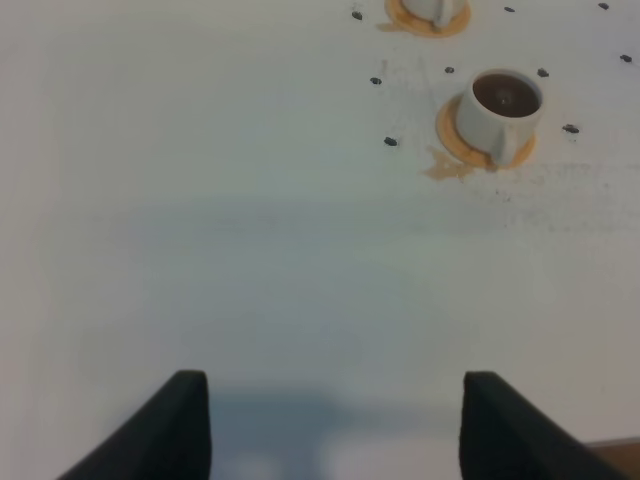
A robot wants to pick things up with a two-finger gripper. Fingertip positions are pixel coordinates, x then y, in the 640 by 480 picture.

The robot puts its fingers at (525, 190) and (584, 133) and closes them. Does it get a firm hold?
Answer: No

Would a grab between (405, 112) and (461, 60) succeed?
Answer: No

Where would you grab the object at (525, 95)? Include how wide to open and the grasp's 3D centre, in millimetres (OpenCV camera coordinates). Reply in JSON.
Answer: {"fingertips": [[444, 102], [545, 140]], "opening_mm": 77, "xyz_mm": [124, -90, 447]}

